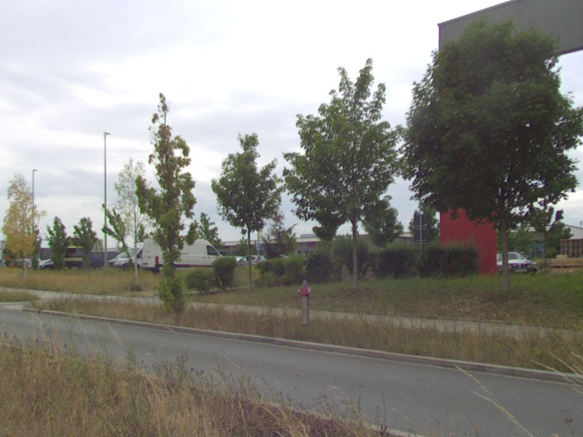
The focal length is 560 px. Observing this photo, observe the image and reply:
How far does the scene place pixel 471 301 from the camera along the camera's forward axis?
54.8 feet

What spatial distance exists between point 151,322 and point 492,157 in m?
9.89

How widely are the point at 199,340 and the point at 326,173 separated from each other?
903cm

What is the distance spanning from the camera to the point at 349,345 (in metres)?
10.5

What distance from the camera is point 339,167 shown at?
1868cm

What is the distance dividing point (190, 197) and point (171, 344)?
5.26 m

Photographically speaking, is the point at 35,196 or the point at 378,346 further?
the point at 35,196

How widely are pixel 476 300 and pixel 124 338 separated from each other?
34.1ft

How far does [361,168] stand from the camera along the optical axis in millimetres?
19307

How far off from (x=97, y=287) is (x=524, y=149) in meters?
23.4

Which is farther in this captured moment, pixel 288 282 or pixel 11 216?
pixel 11 216

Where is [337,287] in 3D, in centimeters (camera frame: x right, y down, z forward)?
(188, 275, 2289)

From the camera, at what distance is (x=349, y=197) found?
21.5 m

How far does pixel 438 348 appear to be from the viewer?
30.8ft

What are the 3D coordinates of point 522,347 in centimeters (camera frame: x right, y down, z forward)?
(389, 213, 947)

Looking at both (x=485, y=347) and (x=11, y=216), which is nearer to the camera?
(x=485, y=347)

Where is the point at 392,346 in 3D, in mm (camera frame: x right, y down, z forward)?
(1811, 2238, 9979)

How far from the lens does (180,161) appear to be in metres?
15.6

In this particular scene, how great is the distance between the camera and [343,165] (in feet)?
60.8

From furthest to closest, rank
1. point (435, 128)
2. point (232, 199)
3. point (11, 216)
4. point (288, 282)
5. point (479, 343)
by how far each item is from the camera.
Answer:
point (11, 216), point (288, 282), point (232, 199), point (435, 128), point (479, 343)

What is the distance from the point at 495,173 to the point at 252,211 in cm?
1022

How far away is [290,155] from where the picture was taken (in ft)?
69.0

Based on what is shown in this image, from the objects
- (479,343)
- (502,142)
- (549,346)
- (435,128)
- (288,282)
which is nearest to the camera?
(549,346)
